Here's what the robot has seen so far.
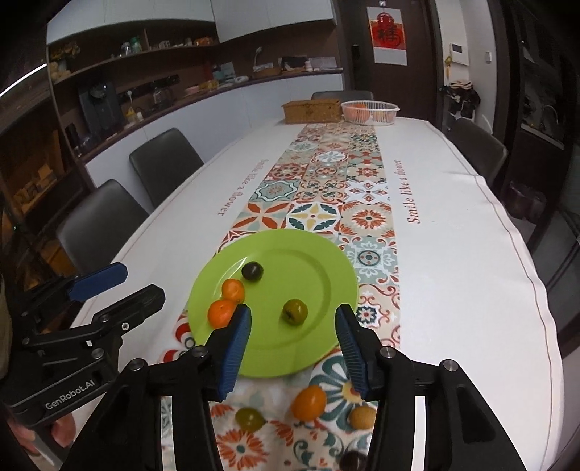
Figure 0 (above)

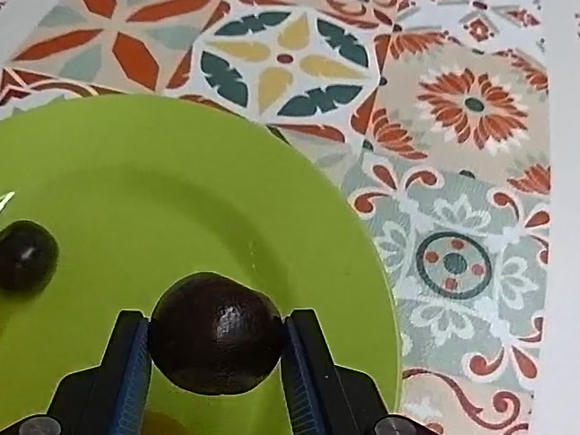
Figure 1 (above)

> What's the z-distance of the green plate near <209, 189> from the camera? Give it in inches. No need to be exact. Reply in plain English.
In camera coordinates, the green plate near <209, 189> has a depth of 9 in.
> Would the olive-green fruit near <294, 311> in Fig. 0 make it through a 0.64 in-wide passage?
No.
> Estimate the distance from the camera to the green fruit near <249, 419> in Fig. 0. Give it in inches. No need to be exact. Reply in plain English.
The distance between the lens and the green fruit near <249, 419> in Fig. 0 is 6 in.
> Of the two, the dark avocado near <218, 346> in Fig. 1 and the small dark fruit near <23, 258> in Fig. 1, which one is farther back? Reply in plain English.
Measured from the camera, the farther of the dark avocado near <218, 346> in Fig. 1 and the small dark fruit near <23, 258> in Fig. 1 is the small dark fruit.
